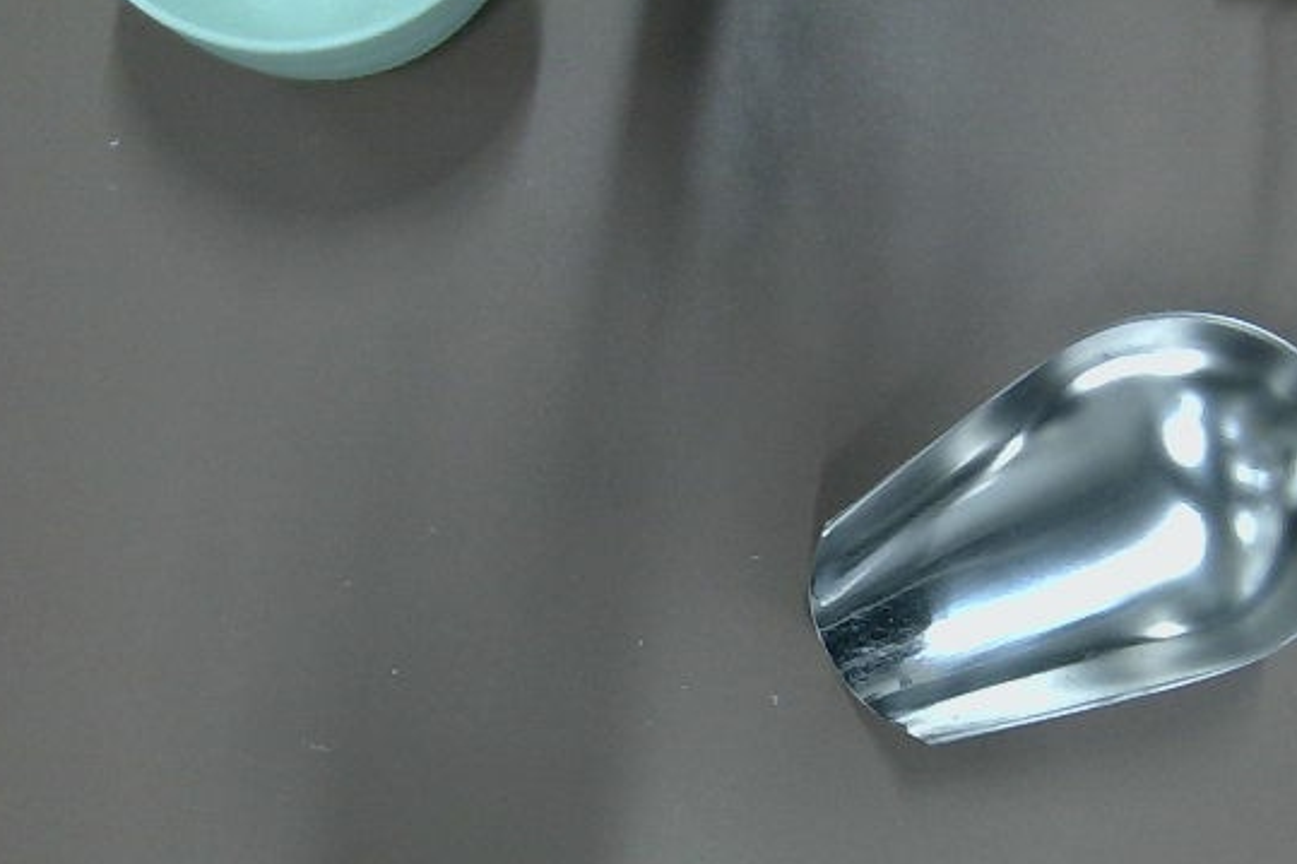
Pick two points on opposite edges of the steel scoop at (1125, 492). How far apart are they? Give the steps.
True size ≈ 9.9 cm
Opposite edges: (1083, 341), (1180, 686)
Size in the image = sqrt((1180 - 1083)^2 + (686 - 341)^2) = 358 px
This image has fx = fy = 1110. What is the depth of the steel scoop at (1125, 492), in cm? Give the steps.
Distance = focal length * true size / size in the image = 1110 * 9.9 / 358 = 30.7 cm
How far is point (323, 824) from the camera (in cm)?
33.5
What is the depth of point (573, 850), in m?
0.333
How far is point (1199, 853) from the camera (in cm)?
32.8
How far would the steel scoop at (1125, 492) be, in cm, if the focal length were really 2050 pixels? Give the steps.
Distance = focal length * true size / size in the image = 2050 * 9.9 / 358 = 56.7 cm
